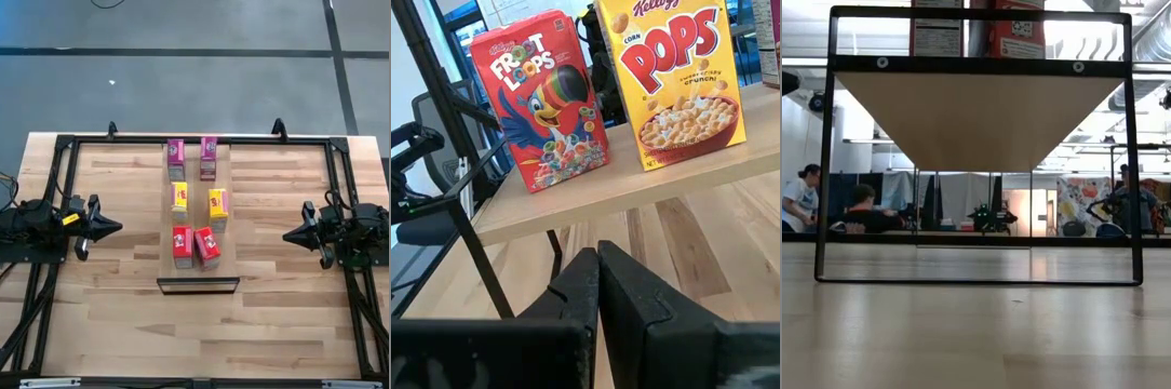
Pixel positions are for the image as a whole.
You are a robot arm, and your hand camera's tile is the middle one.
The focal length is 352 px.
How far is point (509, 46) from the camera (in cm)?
25.1
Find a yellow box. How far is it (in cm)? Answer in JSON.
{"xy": [684, 79], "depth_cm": 22.4}
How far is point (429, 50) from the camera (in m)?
0.71
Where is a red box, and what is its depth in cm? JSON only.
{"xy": [542, 99], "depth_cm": 26.5}
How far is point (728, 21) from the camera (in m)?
0.21
